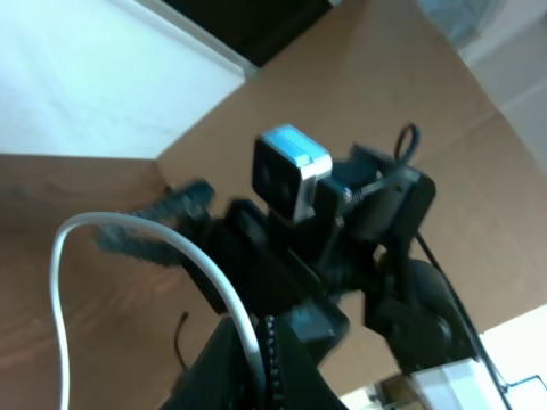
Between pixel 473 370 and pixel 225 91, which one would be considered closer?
pixel 473 370

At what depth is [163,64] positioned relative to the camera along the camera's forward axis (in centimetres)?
68.9

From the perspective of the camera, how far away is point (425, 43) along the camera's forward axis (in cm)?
82.7

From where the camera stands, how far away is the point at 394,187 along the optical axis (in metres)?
0.263

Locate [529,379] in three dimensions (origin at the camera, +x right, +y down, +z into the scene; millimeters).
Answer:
(1608, 1103, 2397)

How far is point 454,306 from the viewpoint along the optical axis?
275 mm

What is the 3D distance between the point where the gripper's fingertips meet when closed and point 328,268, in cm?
17.3

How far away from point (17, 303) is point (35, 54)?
1.186ft

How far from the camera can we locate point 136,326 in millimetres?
687

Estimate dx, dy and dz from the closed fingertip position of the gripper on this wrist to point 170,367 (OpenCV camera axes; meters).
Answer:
(-0.193, 0.279, 0.606)

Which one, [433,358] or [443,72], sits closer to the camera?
[433,358]

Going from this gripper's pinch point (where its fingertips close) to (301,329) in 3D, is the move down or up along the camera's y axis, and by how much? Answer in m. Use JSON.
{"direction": "down", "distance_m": 0.029}

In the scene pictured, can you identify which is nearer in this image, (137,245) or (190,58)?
(137,245)

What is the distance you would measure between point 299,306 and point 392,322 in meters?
0.101

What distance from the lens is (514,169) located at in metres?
0.811

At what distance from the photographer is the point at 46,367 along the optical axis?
20.08 inches

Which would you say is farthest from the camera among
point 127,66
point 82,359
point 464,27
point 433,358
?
point 464,27

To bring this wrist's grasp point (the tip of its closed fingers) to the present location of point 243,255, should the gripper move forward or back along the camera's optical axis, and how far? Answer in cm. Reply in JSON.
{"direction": "forward", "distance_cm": 15.2}

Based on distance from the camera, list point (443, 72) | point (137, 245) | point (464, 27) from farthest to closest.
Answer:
point (464, 27)
point (443, 72)
point (137, 245)

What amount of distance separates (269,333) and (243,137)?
3.021 ft

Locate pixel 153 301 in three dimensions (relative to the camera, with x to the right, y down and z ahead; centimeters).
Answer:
(-25.2, 20.1, 76.0)

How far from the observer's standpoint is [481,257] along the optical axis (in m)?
0.851

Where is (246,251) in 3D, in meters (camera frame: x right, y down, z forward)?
(-0.018, 0.031, 0.247)

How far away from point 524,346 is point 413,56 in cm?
259.9

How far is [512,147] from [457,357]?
0.695 metres

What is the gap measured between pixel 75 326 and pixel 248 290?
48.0 cm

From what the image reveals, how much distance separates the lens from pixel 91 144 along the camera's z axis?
792mm
